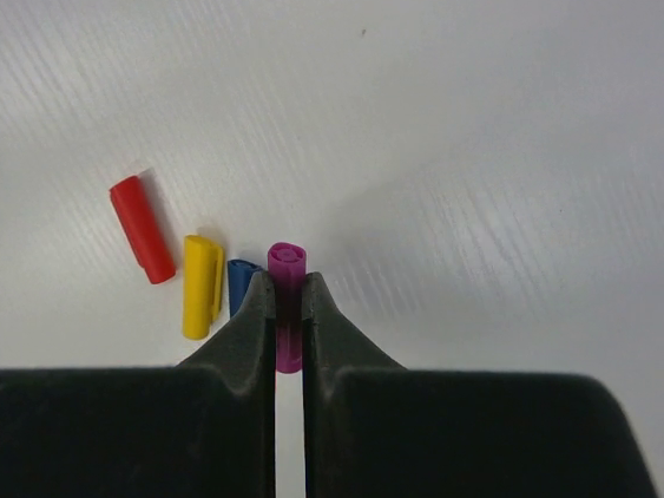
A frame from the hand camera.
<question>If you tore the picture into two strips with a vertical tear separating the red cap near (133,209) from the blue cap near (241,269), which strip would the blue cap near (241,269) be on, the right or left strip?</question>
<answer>right</answer>
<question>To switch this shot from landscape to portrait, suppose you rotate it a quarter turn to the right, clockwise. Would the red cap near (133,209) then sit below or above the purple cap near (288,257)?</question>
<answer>above</answer>
